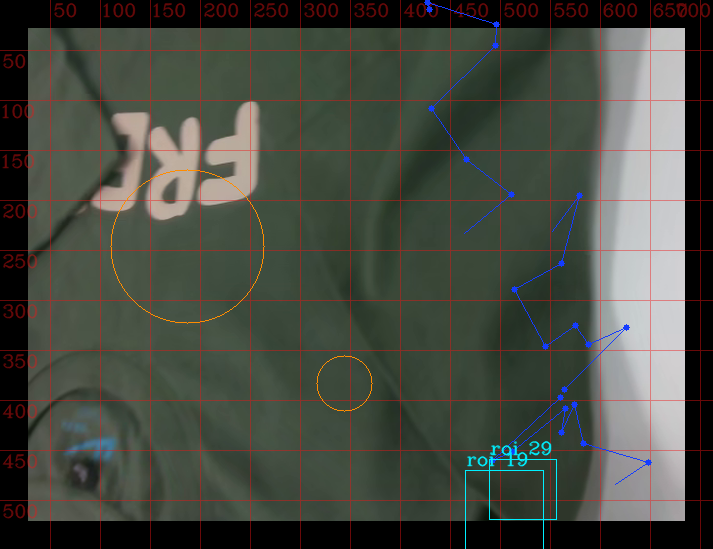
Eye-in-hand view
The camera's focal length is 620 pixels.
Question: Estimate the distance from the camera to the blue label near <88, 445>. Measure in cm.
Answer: about 30.3 centimeters

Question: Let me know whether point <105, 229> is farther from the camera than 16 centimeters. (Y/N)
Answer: Y

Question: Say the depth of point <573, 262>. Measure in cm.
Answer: about 19.7 centimeters

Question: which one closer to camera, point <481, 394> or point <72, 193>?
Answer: point <481, 394>

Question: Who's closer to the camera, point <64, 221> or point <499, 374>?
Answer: point <499, 374>

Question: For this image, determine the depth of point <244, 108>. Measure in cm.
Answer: about 28.8 centimeters

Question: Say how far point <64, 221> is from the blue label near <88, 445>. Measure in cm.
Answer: about 12.5 centimeters

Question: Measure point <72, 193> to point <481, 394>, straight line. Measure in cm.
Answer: about 25.9 centimeters

